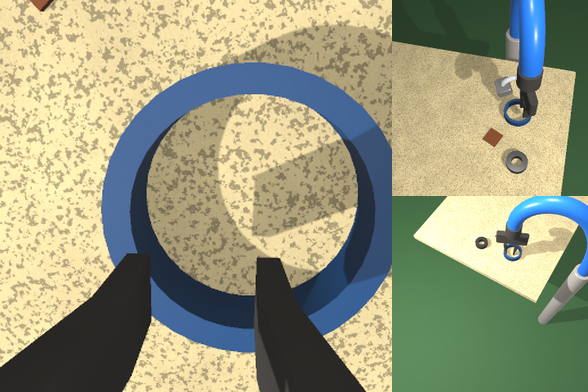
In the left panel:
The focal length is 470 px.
The real-world distance between the surface at (203,131) and the surface at (154,260) is approximately 4.8 cm.
In this photo, of the surface at (213,387) and the surface at (154,260), the one closer to the camera is the surface at (154,260).
The distance from the camera to the surface at (184,321) is 15.5 cm.
